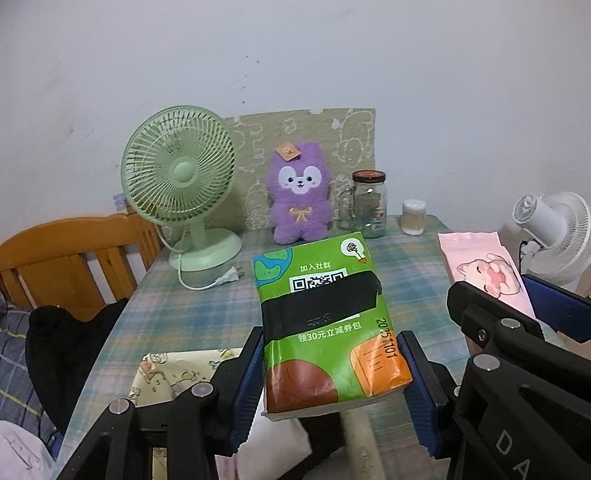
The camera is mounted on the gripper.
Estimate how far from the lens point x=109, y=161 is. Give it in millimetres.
629mm from the camera.
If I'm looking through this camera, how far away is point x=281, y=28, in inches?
Roughly 21.0in.
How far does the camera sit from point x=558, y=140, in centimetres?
Looks like 63.2cm.
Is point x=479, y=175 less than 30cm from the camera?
no
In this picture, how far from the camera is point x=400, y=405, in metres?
It's roughly 0.265m from the lens.
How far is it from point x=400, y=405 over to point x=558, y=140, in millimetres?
About 983mm apart.
